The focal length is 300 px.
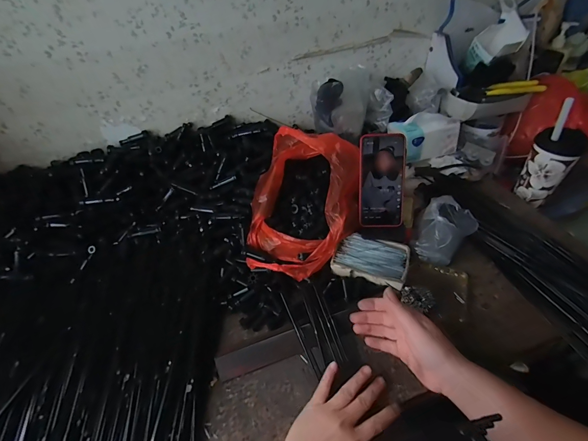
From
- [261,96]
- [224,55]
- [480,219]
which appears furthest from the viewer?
[261,96]

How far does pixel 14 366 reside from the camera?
0.426 m

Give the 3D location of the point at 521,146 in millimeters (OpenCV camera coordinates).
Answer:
(574, -188, 747)

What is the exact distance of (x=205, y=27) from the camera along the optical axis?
0.617m

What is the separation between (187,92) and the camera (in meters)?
0.694

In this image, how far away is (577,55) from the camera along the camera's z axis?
86.6cm

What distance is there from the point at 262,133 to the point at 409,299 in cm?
48.9

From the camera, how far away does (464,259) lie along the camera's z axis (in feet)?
1.805

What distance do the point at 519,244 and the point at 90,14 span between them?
88.3 cm

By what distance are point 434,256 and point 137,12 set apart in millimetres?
720

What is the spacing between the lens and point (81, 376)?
1.372 feet

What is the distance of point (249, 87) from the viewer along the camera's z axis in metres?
0.724

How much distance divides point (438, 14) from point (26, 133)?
3.268 ft

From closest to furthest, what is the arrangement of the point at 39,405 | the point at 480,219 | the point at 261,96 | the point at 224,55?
the point at 39,405
the point at 480,219
the point at 224,55
the point at 261,96

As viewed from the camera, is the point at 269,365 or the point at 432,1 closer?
the point at 269,365

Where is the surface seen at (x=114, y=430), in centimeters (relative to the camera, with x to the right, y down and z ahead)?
(-21.9, 25.6, 38.2)

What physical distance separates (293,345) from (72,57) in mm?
675

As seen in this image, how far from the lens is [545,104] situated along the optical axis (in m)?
0.720

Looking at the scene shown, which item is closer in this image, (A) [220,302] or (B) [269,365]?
(B) [269,365]

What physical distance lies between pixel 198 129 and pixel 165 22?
0.743 feet

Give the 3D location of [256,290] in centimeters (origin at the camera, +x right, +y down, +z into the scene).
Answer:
(-6.5, 12.0, 52.9)

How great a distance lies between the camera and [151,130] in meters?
0.722

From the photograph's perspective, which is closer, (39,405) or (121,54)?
(39,405)
